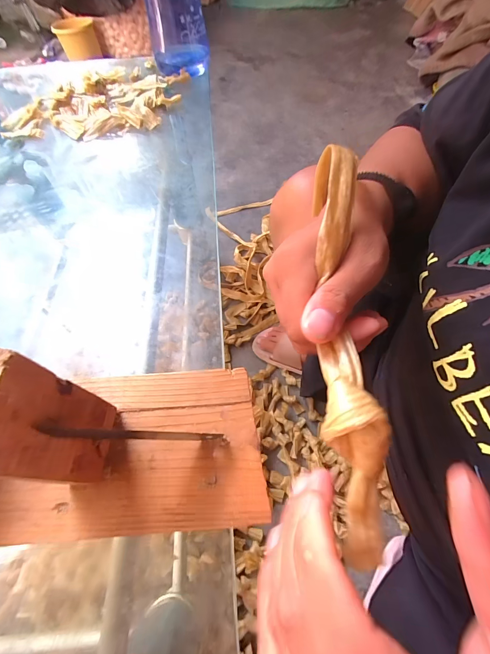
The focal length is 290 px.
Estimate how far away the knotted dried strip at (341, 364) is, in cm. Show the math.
Edges: (338, 145), (365, 570)
Physical size ≈ 22.0 cm
Apparent size = √((365 - 338)² + (570 - 145)²) = 426 px
Depth = focal length × physical size / apparent size = 290 × 22.0 / 426 = 15.0 cm
